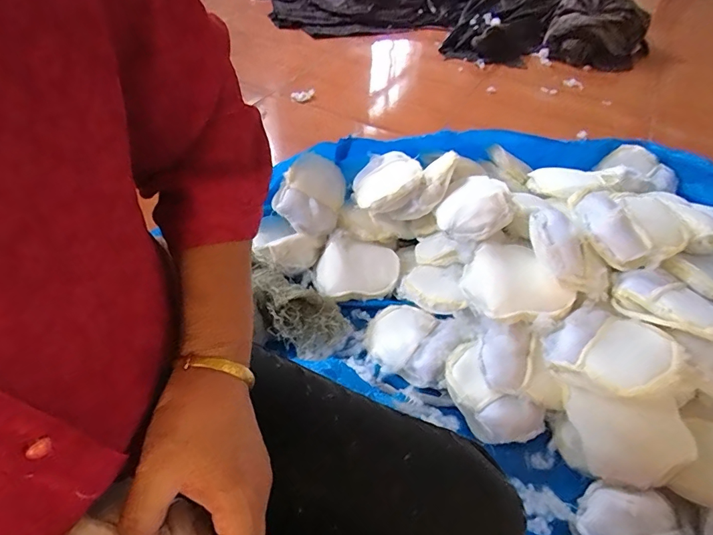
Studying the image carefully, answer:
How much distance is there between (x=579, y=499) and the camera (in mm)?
634

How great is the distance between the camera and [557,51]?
201.2 cm

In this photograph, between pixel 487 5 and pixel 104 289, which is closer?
pixel 104 289

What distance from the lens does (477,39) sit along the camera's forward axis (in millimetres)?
2040

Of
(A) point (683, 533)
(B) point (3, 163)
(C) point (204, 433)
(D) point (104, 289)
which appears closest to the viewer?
(B) point (3, 163)

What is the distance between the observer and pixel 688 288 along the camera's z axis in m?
0.70

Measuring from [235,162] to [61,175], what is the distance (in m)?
0.12

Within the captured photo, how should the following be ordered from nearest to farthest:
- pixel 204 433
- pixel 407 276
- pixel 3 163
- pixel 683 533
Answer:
pixel 3 163
pixel 204 433
pixel 683 533
pixel 407 276

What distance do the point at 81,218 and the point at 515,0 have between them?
2.67m

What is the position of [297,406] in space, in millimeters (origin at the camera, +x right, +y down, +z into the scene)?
(-47, 111, 350)

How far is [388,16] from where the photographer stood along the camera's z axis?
2169 millimetres

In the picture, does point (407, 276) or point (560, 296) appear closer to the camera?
point (560, 296)

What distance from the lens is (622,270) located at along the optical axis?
2.417 feet

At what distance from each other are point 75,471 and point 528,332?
0.65 m

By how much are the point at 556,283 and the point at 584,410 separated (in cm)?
20.3

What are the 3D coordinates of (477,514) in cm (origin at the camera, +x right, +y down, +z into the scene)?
(8.2, 16.9, 29.8)

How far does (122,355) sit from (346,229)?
748mm

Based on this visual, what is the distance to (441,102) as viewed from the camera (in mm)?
1838

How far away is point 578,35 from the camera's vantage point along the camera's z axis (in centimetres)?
201.0

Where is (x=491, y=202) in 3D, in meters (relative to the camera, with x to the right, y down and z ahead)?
(0.239, -0.115, 0.771)

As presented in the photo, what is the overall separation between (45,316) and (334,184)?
0.81 m

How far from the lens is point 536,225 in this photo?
2.458 feet
